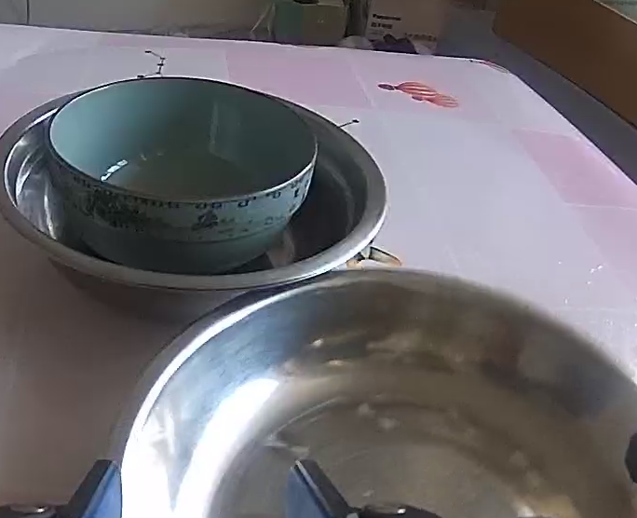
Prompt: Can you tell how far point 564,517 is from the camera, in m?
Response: Around 0.228 meters.

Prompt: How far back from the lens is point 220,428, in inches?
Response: Close to 8.5 inches.

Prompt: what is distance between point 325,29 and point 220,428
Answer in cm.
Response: ~145.7 centimeters

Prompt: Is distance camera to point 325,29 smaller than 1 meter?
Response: no

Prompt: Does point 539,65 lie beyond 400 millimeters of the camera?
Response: yes

